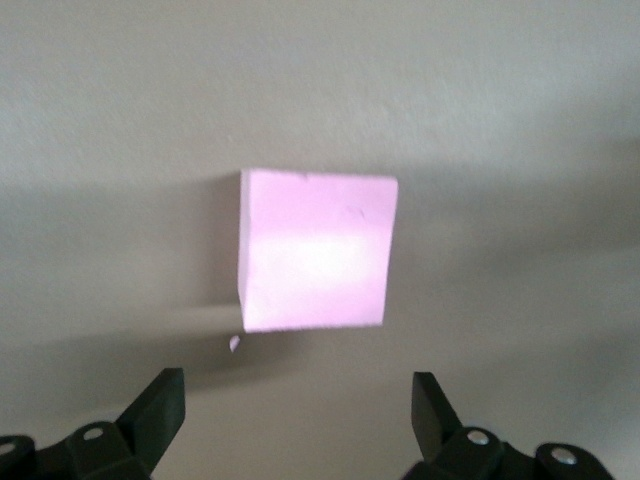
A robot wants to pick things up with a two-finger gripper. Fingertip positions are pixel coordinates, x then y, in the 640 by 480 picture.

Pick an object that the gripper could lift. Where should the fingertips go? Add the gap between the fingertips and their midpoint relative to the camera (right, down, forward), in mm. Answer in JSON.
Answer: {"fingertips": [[213, 231], [392, 245]], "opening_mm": 83, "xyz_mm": [-7, -2, 177]}

